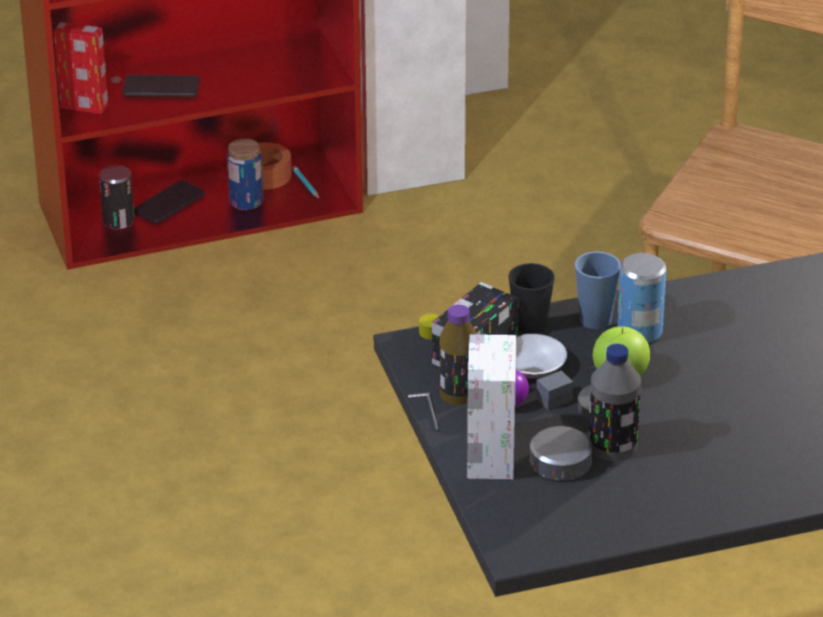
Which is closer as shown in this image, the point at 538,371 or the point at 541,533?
the point at 541,533

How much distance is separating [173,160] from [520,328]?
2.064 meters

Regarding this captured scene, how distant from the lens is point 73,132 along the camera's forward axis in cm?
575.1

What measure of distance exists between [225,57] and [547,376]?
2.058m

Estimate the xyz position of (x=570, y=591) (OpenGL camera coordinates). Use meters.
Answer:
(0.281, -0.501, -5.109)

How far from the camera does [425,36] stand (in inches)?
233.93

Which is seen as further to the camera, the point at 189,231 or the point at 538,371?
the point at 189,231

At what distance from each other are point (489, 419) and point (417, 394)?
233mm

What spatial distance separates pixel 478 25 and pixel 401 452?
1.299 m

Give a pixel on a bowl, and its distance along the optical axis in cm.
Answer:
(538, 356), 419.4 cm

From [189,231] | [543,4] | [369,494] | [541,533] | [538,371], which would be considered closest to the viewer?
[541,533]

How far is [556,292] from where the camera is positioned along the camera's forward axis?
5.844 m

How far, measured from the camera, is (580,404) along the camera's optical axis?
13.376ft

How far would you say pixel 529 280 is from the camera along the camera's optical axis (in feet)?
13.937

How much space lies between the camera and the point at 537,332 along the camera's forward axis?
4241mm

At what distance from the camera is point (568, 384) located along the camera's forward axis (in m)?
4.091

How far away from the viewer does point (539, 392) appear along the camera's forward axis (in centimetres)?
410.2

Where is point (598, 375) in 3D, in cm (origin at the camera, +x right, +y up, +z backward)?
(25.6, -9.2, -394.9)
